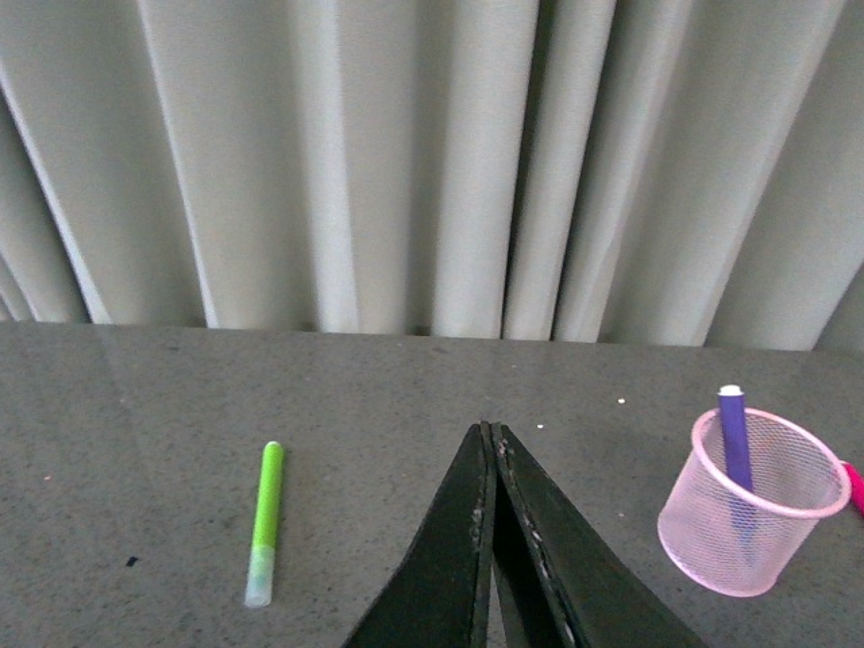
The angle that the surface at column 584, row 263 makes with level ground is 86 degrees.
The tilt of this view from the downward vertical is 59 degrees.
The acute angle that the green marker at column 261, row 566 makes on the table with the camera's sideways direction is 81 degrees.
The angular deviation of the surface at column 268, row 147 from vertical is 5 degrees.
